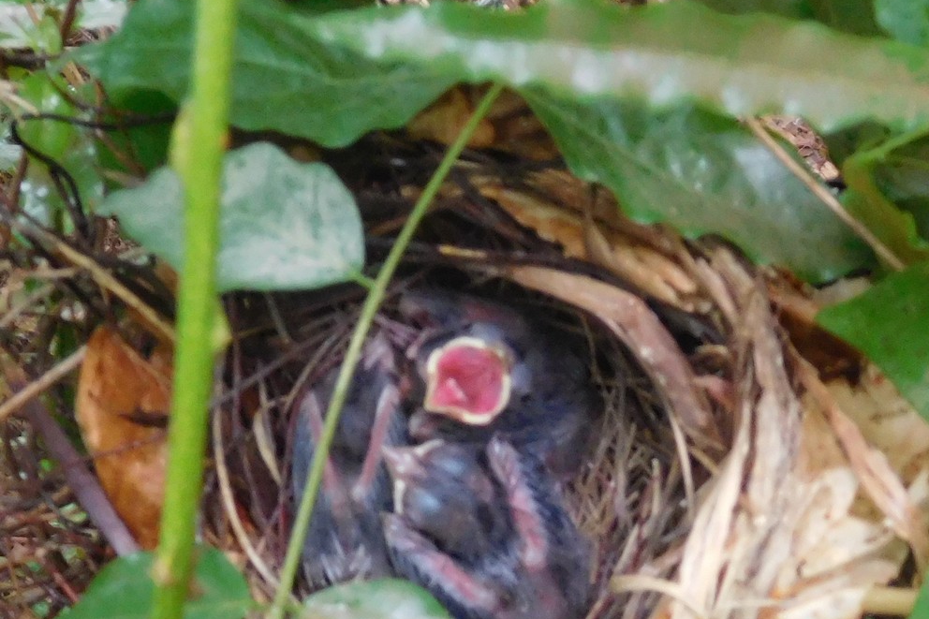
> Point (372, 500) is less than 0.7 meters from camera, true? (yes/no)
yes
> What's the z-distance of the dried leaf fragment at pixel (125, 429) from the camera?
~0.263 meters
> Quick one: depth of the green leaf at pixel (700, 182)?
~0.233 meters
> Point (837, 222) — depth?
~0.230 meters
> Give me the depth of point (598, 430).
~0.335 meters
> Along the viewing direction, how far away is point (569, 466)?
~0.339 meters
